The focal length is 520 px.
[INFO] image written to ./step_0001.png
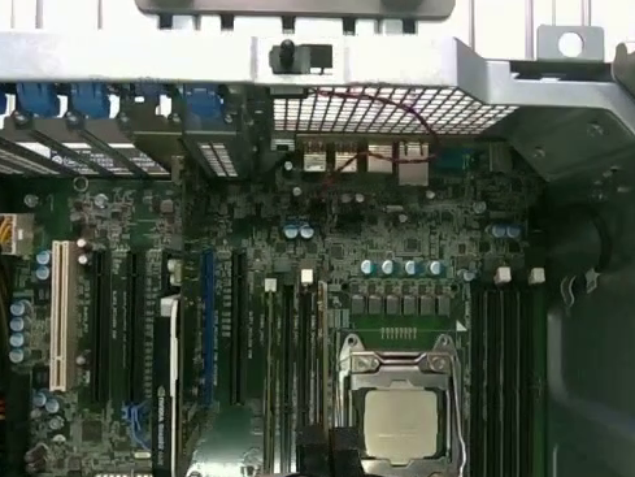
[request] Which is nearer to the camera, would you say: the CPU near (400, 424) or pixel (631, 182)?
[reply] pixel (631, 182)
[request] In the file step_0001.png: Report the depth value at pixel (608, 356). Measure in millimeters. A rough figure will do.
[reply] about 262mm
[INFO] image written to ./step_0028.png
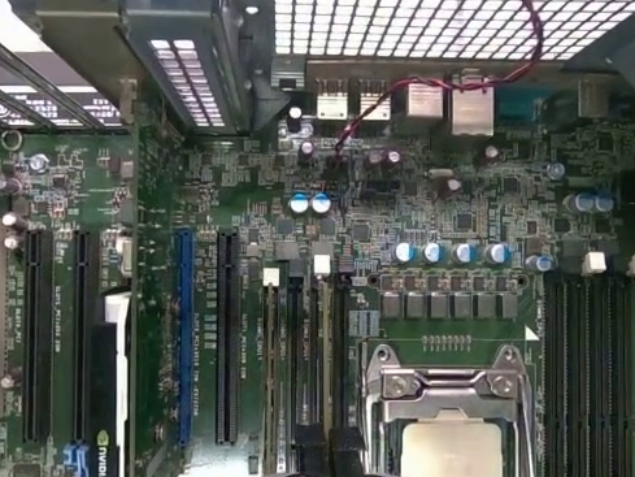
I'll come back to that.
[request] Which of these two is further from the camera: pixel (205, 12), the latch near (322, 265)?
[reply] the latch near (322, 265)
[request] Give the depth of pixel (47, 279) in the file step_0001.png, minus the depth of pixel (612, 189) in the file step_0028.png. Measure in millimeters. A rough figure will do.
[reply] 53mm
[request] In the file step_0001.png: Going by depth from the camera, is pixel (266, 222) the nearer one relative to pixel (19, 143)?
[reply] no
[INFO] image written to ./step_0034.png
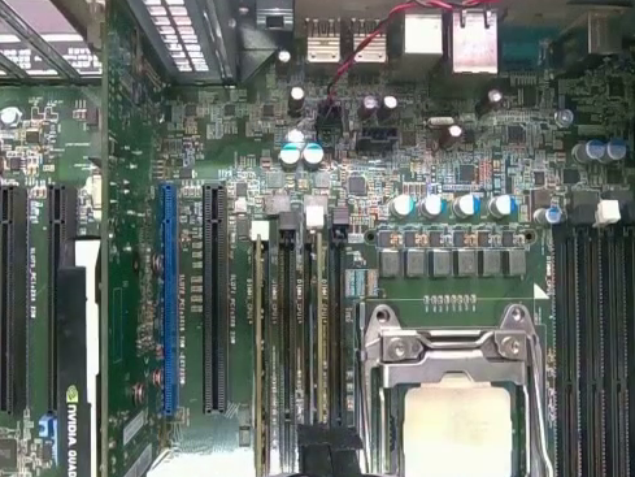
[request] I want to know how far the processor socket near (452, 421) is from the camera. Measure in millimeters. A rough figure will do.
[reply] about 204mm
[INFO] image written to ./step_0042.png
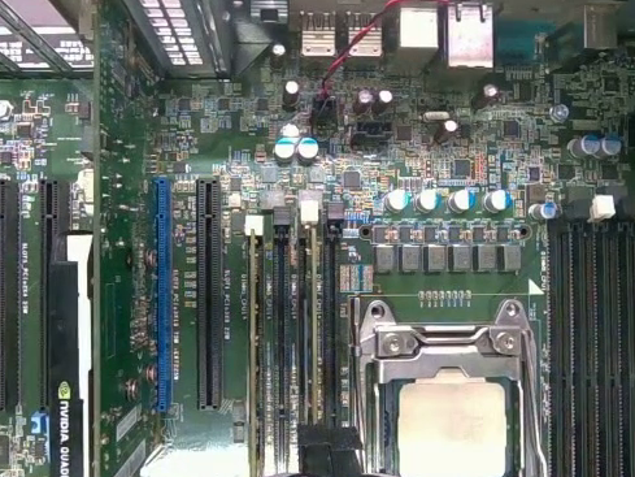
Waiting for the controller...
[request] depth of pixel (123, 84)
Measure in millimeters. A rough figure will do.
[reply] about 155mm
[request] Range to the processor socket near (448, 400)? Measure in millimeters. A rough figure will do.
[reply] about 204mm
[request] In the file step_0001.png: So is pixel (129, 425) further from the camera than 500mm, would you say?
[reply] no
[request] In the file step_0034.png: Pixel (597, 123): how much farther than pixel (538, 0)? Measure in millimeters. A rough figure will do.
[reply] about 34mm
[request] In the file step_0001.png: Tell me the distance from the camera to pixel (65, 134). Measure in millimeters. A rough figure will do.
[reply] about 209mm
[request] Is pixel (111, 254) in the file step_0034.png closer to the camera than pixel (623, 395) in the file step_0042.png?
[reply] yes
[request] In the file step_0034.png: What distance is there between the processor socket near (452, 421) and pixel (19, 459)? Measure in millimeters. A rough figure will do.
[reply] about 174mm
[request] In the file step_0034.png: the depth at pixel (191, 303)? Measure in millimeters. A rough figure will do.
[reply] about 207mm
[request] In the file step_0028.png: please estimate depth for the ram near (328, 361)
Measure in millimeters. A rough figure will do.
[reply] about 223mm
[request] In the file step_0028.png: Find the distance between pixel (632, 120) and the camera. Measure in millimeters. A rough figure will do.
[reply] about 241mm
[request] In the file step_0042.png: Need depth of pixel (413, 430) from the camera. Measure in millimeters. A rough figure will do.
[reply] about 203mm
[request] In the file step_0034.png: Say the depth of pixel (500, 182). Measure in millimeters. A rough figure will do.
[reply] about 218mm
